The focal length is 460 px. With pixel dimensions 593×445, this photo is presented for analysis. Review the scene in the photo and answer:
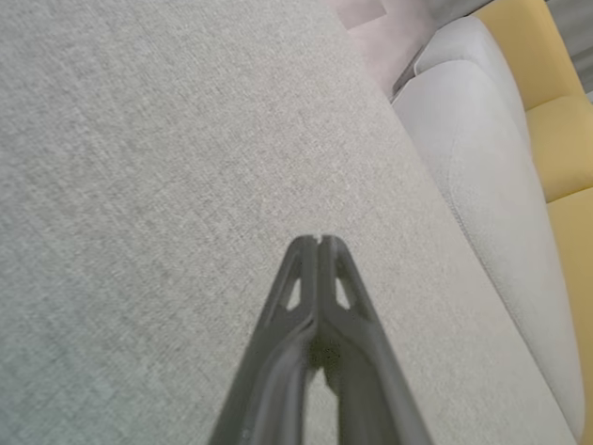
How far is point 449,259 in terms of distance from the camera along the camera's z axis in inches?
13.46

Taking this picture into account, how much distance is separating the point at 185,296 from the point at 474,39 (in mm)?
2055

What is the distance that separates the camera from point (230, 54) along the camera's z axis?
0.693ft

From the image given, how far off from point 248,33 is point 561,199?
5.397 ft

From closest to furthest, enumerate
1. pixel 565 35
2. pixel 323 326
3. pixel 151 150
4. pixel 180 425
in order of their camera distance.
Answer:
pixel 323 326 < pixel 180 425 < pixel 151 150 < pixel 565 35

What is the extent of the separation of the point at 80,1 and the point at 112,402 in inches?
5.11

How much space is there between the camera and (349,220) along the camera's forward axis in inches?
9.36

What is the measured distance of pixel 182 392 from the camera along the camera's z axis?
5.41 inches

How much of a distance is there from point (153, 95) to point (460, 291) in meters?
0.255

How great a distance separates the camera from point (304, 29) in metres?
0.293

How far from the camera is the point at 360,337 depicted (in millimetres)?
74

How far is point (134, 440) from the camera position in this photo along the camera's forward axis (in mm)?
123

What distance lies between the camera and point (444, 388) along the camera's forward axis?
0.829ft

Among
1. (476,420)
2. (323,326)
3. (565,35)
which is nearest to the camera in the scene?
(323,326)

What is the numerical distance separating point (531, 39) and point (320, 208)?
2.779 m

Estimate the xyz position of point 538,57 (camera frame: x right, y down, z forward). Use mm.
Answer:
(1351, -921, 2479)

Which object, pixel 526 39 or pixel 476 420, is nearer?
pixel 476 420

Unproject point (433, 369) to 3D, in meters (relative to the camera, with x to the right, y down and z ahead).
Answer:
(0.075, 0.081, 0.250)

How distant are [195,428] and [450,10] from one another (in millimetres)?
3716

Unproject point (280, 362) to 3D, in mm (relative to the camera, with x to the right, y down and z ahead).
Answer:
(-2, 22, 71)

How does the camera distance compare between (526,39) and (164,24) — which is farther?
(526,39)

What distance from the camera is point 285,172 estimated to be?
0.209 metres

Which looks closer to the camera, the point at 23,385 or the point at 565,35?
the point at 23,385
